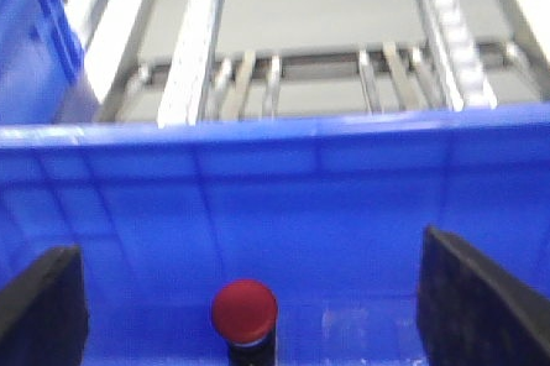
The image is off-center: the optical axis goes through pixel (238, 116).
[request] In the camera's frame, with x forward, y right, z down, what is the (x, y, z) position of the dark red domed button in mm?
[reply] 350, 5, 108
